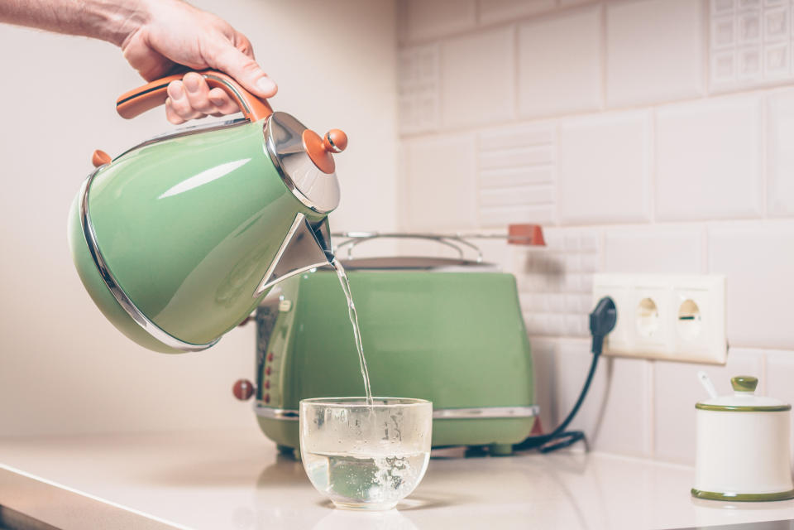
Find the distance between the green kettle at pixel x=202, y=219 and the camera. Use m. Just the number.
1.20
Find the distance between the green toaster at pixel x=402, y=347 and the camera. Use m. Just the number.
1.46
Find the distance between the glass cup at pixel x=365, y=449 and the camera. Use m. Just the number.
1.22
